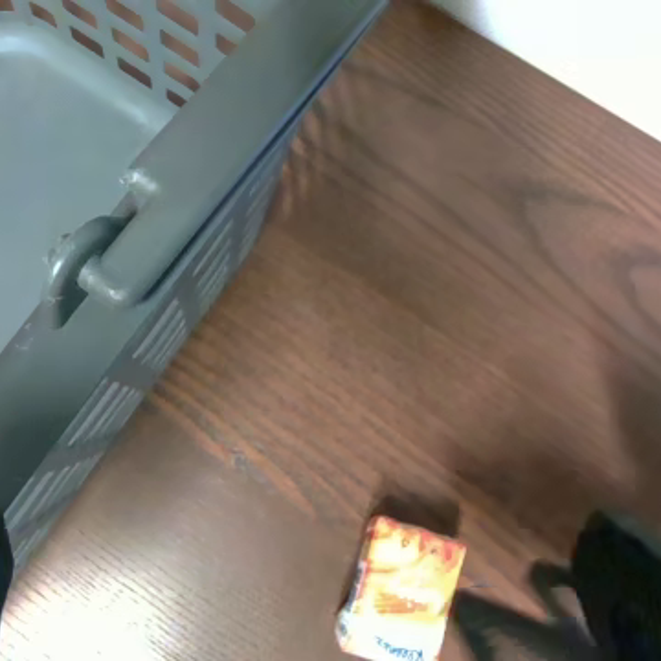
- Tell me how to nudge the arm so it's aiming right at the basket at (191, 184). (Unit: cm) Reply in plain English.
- 3 centimeters to the left and 4 centimeters up to line up with the basket at (191, 184).
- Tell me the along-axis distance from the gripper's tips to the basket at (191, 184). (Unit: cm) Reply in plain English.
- Approximately 10 centimeters.
